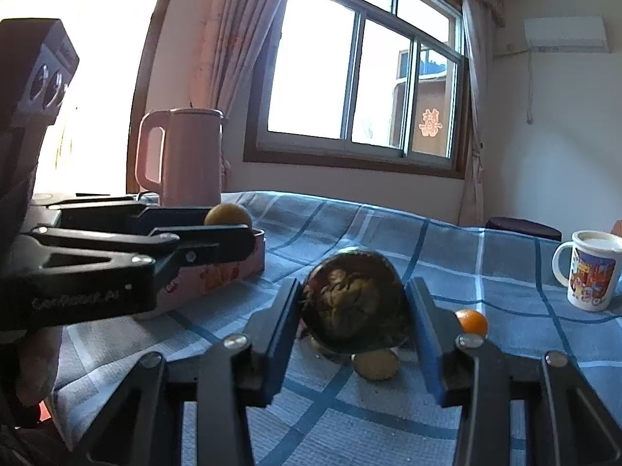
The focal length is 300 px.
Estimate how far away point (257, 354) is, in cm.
7.3
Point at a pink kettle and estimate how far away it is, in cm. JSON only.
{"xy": [189, 160], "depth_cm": 51.2}
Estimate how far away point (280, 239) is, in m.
0.504
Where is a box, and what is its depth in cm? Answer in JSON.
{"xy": [191, 283], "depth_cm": 25.9}
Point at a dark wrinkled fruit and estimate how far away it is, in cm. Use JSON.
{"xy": [356, 307], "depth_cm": 9.8}
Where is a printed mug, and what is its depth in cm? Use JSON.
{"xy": [600, 254], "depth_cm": 27.8}
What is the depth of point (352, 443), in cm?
13.0
